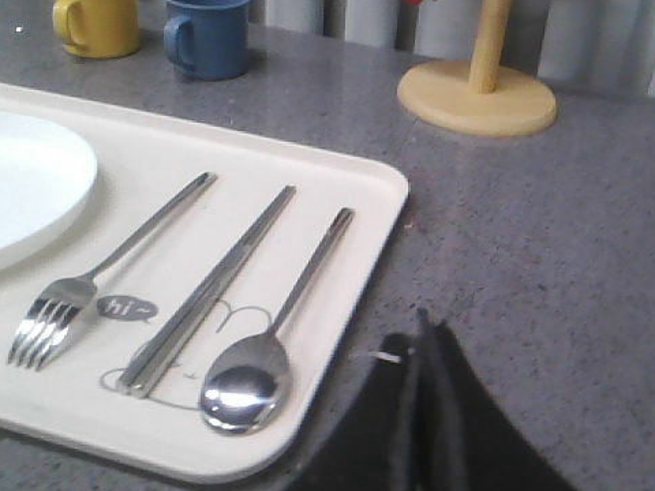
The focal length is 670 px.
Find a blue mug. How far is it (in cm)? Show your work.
Pixel: (208, 26)
Edges: (164, 29), (246, 32)
Size in pixels = √((246 - 164)² + (32 - 29)²) = 82 px
Actual size ≈ 7.0 cm
Depth = focal length · actual size / size in pixels = 670 · 7.0 / 82 = 57.2 cm
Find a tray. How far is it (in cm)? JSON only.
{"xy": [67, 404], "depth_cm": 29.3}
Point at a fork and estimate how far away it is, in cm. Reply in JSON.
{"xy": [44, 329], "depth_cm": 31.8}
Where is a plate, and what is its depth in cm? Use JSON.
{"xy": [34, 165], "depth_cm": 44.3}
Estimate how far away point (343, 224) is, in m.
0.427
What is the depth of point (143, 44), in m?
0.655
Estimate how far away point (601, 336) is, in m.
0.369
